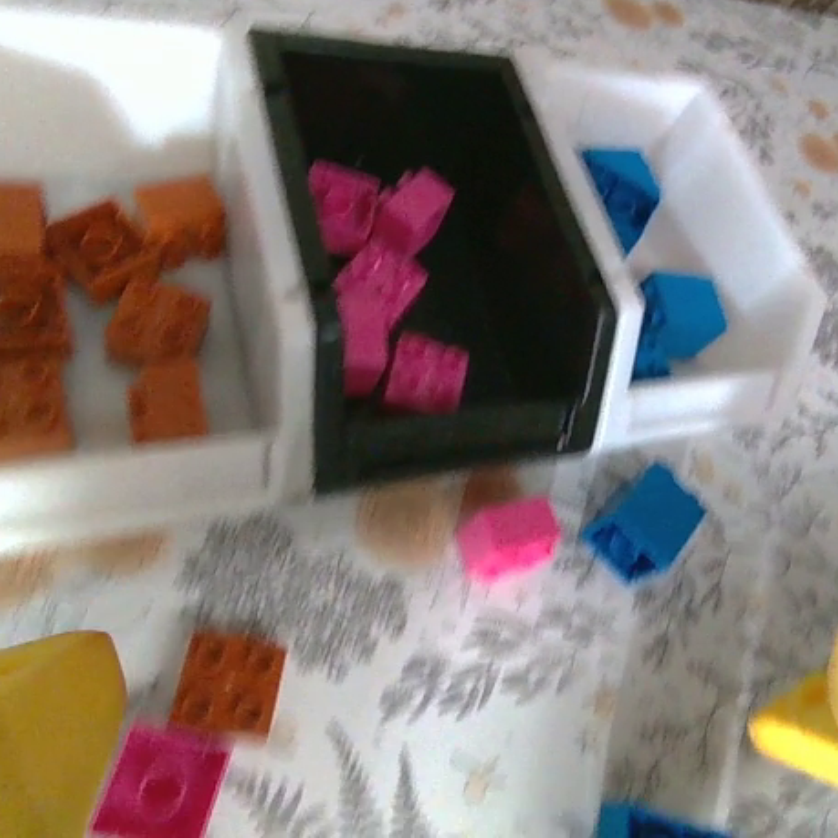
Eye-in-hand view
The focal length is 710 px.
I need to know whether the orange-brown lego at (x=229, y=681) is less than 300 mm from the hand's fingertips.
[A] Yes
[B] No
[A] Yes

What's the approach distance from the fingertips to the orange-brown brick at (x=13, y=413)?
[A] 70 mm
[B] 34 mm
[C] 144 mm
[C] 144 mm

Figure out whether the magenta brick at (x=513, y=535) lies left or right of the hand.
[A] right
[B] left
[A] right

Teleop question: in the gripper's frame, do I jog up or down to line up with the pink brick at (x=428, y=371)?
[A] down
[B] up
[A] down

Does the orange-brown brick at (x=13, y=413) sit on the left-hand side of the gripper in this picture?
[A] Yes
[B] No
[A] Yes

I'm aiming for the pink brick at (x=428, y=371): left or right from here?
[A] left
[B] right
[A] left

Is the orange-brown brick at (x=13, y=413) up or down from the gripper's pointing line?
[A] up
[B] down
[B] down

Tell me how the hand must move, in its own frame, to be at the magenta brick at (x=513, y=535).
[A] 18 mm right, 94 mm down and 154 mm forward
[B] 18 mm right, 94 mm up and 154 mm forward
[A] 18 mm right, 94 mm down and 154 mm forward

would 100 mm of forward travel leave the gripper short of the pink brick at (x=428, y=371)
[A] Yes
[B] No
[A] Yes

